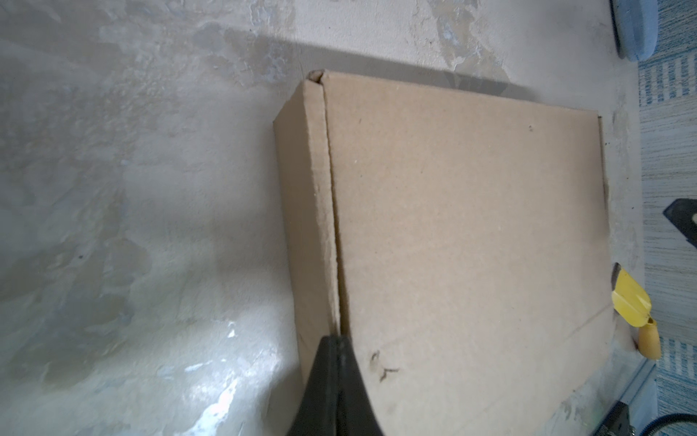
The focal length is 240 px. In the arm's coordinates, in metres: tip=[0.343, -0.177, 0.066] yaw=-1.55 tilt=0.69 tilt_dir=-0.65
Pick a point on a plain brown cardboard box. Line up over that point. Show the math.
Plain brown cardboard box: at (446, 215)
Going straight down, the gripper lands at: (297, 317)
Offset right in the picture ≈ 0.064 m
Offset up in the picture ≈ 0.050 m
Picture right, in the arm's axes = (cos(yaw), sin(yaw)) = (cos(-1.55), sin(-1.55)) = (0.021, -1.000)
Picture up, in the arm's axes = (-sin(yaw), cos(yaw)) = (1.000, 0.021)
Move = offset right · picture right + offset up · picture up = 0.064 · (0.021, -1.000) + 0.050 · (1.000, 0.021) = (0.051, -0.063) m
New position = tip + move = (0.343, -0.177) + (0.051, -0.063) = (0.394, -0.240) m
Length of the move = √(0.051² + (-0.063)²) = 0.081 m
Already lined up (within 0.02 m)? 0.081 ≥ 0.02, so no
